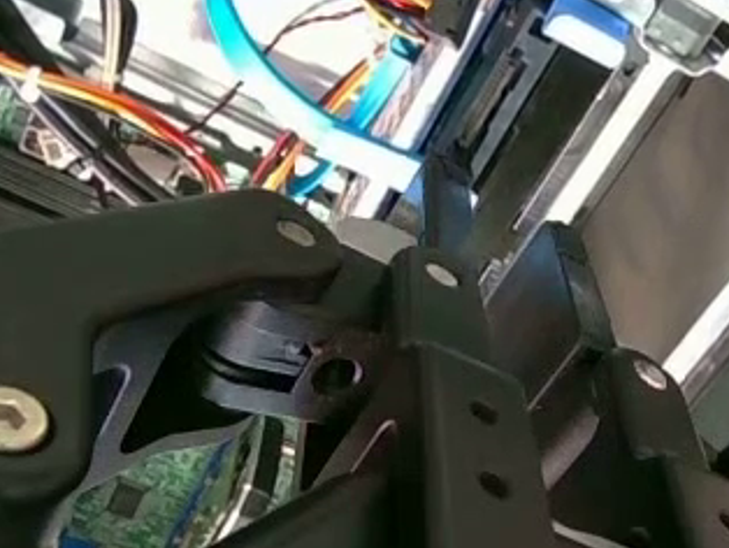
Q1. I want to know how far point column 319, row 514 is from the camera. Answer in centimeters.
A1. Around 8.0 cm

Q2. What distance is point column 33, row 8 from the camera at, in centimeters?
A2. Around 34.0 cm

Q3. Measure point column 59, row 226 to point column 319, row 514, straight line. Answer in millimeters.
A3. Around 39 mm

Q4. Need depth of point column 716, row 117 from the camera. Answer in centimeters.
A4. Around 28.7 cm

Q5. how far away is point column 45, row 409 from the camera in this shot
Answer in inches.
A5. Around 2.9 in

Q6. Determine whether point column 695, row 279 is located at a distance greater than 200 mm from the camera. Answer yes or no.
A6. Yes

